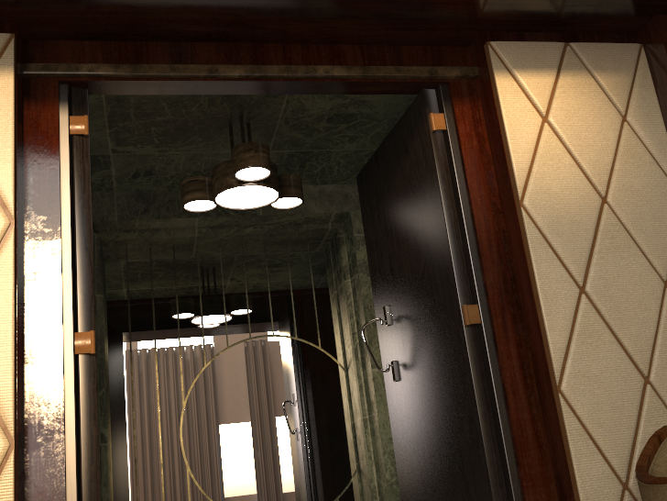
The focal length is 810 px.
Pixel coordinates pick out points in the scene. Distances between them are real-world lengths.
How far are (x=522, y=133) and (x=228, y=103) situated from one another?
1.22 metres

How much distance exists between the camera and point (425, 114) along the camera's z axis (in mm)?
2804

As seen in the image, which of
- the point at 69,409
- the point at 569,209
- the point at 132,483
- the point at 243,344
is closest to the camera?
the point at 69,409

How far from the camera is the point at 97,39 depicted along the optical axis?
2.57 metres

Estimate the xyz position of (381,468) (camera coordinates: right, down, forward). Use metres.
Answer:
(0.23, 1.03, 3.84)

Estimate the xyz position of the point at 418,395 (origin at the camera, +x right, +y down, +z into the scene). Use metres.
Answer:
(0.31, 0.52, 2.93)

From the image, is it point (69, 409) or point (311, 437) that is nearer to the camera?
point (69, 409)

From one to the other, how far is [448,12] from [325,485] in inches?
95.3

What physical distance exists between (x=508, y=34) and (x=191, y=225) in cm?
193

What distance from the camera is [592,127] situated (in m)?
2.70

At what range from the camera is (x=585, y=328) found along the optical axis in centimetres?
246

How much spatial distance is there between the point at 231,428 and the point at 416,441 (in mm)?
1358

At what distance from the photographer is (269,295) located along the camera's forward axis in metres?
4.30

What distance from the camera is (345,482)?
13.3 ft

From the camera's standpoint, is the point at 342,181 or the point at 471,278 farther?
the point at 342,181

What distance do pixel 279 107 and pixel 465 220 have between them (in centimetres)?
106

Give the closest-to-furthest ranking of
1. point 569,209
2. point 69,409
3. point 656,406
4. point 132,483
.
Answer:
1. point 69,409
2. point 656,406
3. point 569,209
4. point 132,483

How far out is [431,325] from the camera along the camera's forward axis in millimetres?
2806

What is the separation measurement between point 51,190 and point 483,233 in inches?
52.8

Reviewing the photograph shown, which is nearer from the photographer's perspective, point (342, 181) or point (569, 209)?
point (569, 209)

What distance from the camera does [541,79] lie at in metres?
2.72

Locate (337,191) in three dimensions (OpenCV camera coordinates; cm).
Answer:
(2, -31, 421)

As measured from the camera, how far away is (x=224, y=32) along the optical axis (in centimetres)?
261
